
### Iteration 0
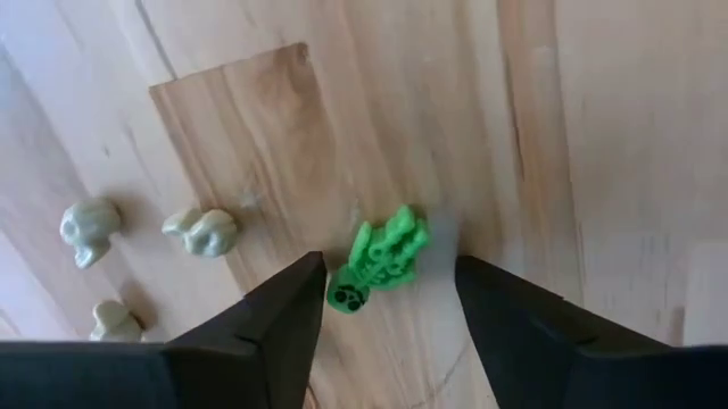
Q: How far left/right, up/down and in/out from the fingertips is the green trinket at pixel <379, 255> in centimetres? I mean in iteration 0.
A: Left: 0.7 cm; up: 0.8 cm; back: 0.6 cm

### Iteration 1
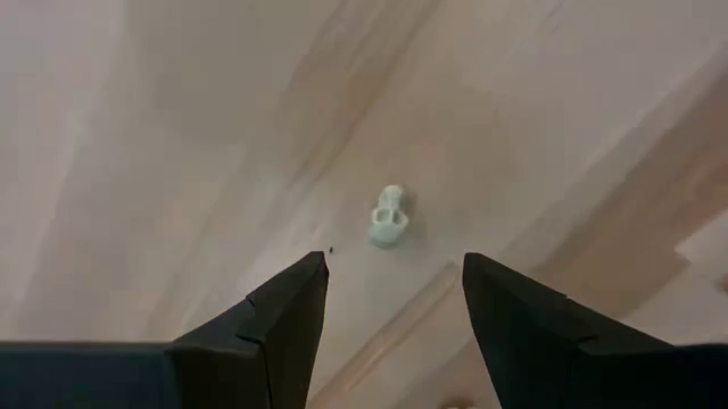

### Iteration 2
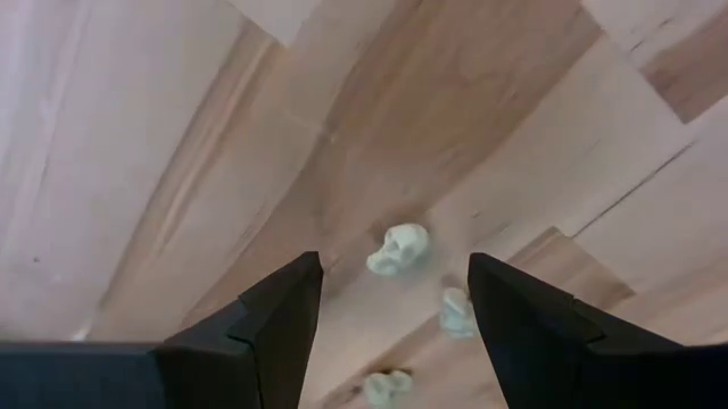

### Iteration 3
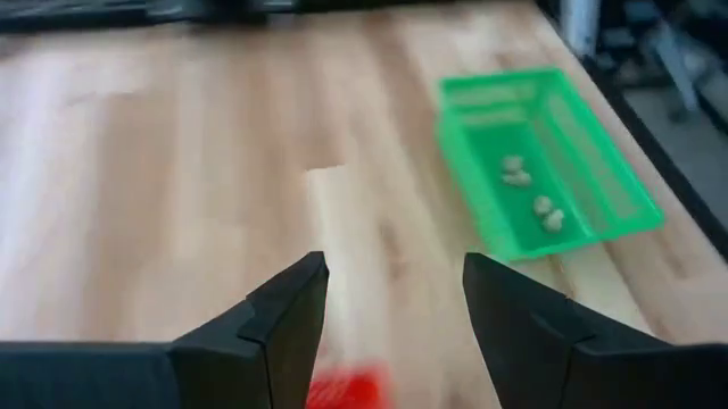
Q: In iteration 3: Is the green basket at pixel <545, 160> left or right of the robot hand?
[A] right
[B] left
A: [A] right
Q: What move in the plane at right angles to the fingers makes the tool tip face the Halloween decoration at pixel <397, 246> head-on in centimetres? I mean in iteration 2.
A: Left: 0.0 cm; up: 0.3 cm
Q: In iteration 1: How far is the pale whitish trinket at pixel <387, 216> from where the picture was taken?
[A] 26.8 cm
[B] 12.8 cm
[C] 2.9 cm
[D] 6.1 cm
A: [B] 12.8 cm
